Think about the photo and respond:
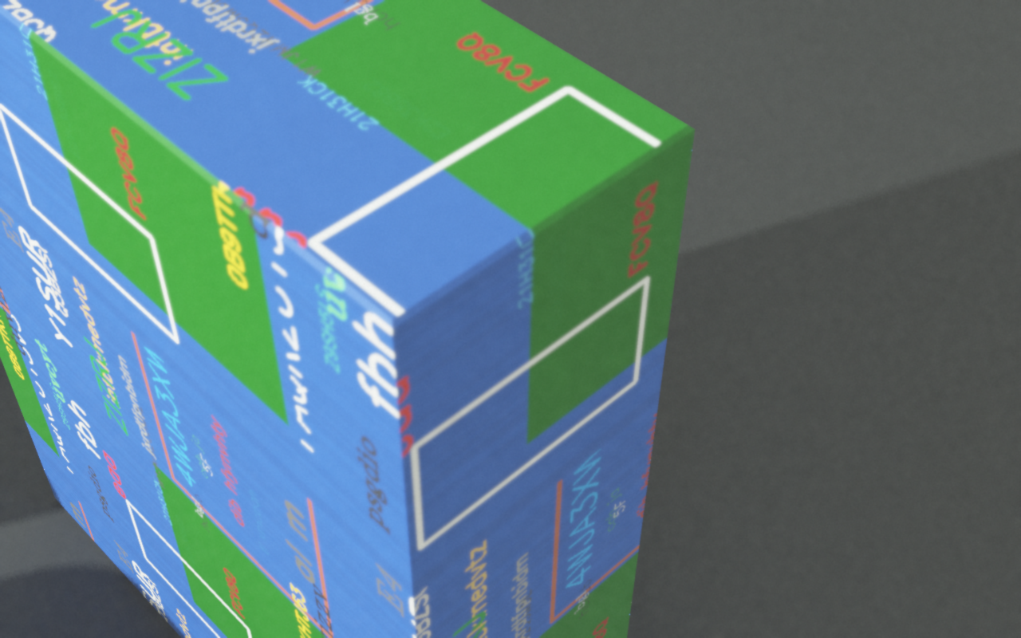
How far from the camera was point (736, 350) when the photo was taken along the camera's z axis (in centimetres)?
45.0

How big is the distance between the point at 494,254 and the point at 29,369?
0.20 m

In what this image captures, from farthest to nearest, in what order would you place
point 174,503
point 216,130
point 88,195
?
1. point 174,503
2. point 88,195
3. point 216,130

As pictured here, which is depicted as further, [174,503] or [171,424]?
[174,503]

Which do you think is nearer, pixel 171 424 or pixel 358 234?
pixel 358 234

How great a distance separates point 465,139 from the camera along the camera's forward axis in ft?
0.66

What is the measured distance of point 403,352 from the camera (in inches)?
7.08

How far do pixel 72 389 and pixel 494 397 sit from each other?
0.15m

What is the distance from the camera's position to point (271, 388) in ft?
0.72

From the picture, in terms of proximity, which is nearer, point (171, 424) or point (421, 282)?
point (421, 282)

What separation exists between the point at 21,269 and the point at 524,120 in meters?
0.14

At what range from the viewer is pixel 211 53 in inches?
8.44

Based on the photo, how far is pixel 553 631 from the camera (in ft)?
0.90

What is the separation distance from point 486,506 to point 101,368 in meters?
0.11

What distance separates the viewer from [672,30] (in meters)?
0.57

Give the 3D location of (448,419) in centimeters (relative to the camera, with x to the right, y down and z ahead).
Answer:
(-0.9, 1.4, 19.8)

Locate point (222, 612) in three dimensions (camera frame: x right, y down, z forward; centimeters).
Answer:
(-6.8, 6.9, 32.3)

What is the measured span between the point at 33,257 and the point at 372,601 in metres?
0.11

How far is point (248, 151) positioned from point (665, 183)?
0.203 ft

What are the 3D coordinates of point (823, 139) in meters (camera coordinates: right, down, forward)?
(0.120, -0.069, 0.526)

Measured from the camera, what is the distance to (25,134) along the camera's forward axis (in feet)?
0.81

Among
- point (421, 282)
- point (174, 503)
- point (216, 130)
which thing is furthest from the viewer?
point (174, 503)

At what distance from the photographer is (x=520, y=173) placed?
19.5 cm
